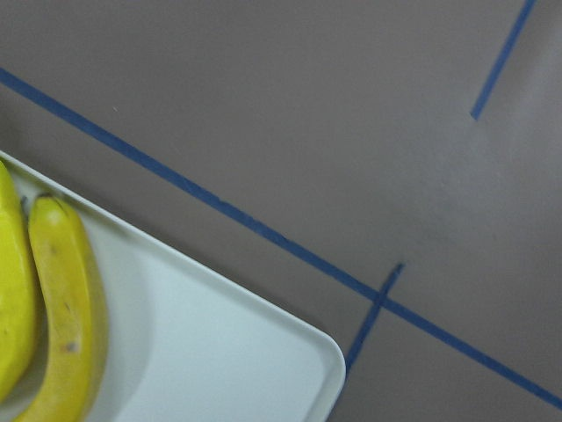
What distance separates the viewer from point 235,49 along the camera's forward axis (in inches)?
13.62

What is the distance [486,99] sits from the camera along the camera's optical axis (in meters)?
0.41

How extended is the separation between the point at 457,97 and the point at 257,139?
206 mm

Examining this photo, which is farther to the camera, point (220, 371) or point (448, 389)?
point (448, 389)

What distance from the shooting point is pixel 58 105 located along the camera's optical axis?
0.31 meters

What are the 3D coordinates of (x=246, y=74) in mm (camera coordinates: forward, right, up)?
(346, -30, 118)

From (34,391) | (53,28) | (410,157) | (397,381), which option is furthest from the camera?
(410,157)

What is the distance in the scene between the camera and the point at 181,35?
336 mm

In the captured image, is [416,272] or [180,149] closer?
[180,149]

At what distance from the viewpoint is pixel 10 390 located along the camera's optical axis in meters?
0.28

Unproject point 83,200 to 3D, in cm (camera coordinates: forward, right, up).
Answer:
(29.9, -14.5, 0.9)

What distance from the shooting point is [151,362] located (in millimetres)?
305

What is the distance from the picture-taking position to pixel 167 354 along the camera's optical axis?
309 millimetres

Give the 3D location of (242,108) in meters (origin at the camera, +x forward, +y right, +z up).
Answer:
(0.343, -0.032, 0.088)

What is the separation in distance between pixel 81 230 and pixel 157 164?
2.96 inches

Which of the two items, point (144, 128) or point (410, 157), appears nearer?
point (144, 128)

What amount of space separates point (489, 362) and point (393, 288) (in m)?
0.12

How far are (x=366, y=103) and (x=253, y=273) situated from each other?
18.4 cm

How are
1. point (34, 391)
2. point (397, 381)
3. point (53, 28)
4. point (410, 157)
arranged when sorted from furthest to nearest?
point (410, 157), point (397, 381), point (53, 28), point (34, 391)

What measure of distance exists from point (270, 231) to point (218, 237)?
44 millimetres

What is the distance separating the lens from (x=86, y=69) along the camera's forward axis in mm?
315

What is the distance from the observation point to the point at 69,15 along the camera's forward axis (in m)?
0.32

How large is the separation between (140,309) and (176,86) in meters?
0.18
